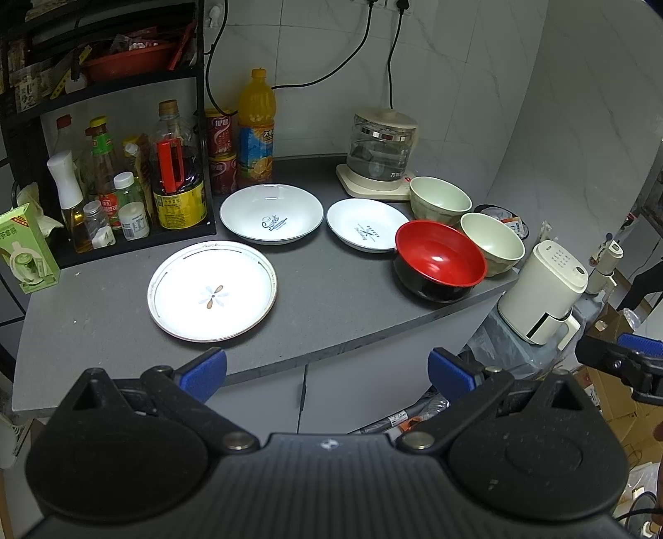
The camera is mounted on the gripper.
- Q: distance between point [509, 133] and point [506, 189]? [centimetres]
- Looks like 23.4 centimetres.
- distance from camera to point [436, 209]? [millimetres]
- About 589 millimetres from the camera.
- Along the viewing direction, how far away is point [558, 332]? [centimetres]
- About 73.1 centimetres from the camera.
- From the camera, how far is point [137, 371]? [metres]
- It's about 0.337 metres away.
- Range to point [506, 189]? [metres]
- Roughly 1.082 metres from the viewpoint.
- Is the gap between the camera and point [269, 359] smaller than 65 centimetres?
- Yes
